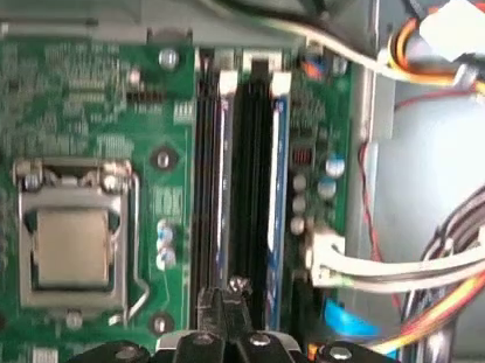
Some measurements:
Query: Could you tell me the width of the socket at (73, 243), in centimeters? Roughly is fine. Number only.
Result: 5
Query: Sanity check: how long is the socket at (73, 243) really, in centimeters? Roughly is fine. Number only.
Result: 7
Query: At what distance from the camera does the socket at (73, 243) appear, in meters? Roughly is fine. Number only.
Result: 0.20
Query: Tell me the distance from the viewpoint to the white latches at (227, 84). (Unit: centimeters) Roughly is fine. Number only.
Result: 18
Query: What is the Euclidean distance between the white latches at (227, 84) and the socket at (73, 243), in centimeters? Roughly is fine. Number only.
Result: 9
